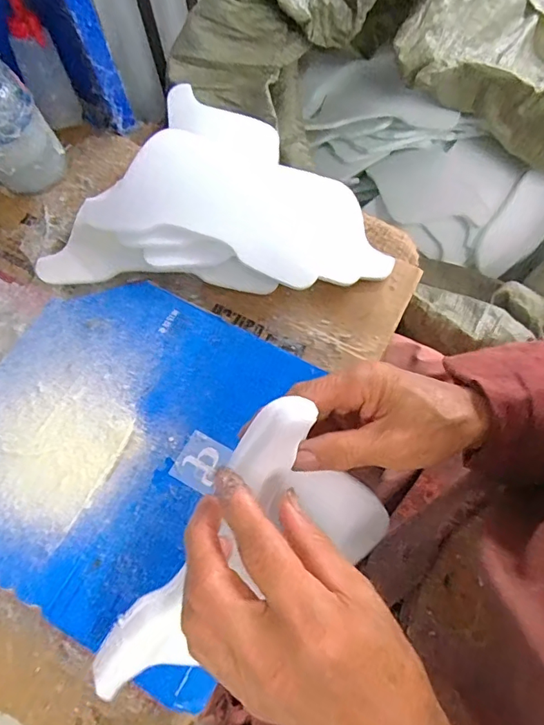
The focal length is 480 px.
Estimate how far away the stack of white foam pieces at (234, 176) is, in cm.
52.4
